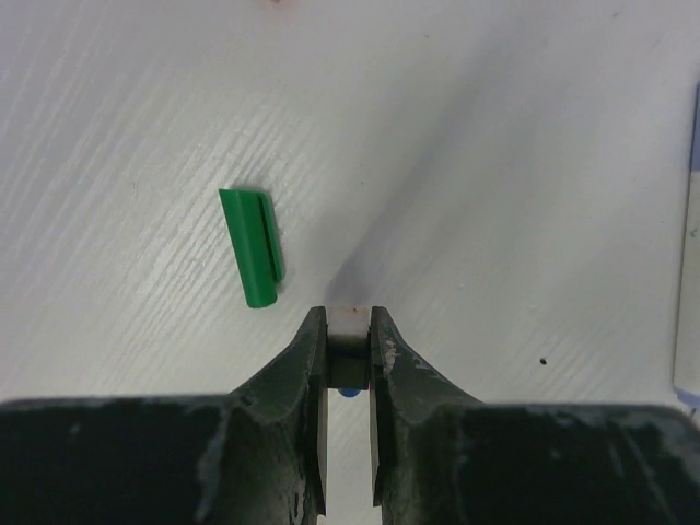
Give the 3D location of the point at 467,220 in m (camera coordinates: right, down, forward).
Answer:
(0.040, -0.015, 0.152)

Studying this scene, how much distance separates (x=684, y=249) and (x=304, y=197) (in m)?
0.144

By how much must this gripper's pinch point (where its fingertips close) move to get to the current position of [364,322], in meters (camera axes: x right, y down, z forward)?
(0.005, -0.001, -0.018)

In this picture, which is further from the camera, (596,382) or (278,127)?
(596,382)

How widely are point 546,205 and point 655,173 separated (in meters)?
0.041

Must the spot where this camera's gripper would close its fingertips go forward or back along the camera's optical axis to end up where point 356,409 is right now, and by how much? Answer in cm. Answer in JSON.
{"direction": "forward", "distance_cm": 1.8}

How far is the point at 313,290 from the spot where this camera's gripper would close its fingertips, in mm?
17

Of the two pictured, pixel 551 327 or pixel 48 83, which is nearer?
pixel 48 83

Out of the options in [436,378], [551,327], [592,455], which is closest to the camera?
[592,455]

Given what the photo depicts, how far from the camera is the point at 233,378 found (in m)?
0.162

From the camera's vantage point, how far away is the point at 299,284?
154 mm

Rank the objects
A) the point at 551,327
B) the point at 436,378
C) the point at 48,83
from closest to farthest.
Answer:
the point at 436,378, the point at 48,83, the point at 551,327

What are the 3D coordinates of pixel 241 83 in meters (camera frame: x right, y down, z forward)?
(-0.037, -0.058, 0.138)

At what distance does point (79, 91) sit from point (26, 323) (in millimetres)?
84

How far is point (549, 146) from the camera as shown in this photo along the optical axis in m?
0.148

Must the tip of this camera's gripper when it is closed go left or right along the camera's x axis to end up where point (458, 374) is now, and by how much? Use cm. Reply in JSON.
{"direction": "right", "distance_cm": 4.2}

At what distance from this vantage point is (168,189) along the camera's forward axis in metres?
0.144

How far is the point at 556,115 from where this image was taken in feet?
0.478

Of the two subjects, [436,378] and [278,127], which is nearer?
[436,378]

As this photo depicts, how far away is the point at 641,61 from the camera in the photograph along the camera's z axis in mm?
143

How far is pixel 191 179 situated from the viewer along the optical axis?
144 millimetres

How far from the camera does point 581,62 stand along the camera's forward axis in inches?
5.59

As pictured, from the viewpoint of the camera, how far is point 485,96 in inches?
5.63

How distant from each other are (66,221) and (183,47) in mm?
71

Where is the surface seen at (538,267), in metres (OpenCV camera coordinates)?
(0.068, 0.002, 0.158)

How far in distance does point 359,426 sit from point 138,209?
0.378 feet

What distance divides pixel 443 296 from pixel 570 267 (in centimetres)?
4.9
